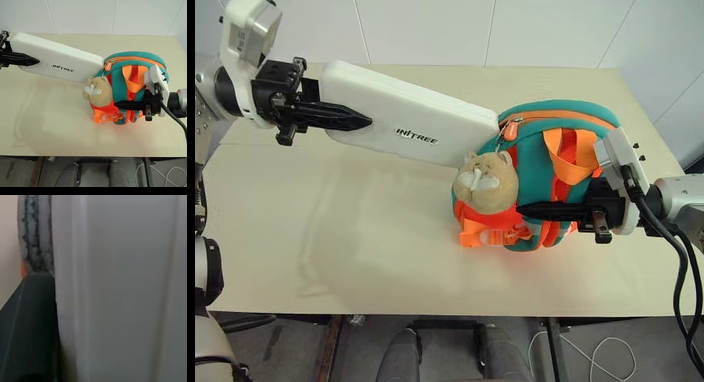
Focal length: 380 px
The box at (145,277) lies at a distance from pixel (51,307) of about 2 cm.
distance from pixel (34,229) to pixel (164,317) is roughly 3 cm
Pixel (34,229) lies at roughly 7 cm from the camera.
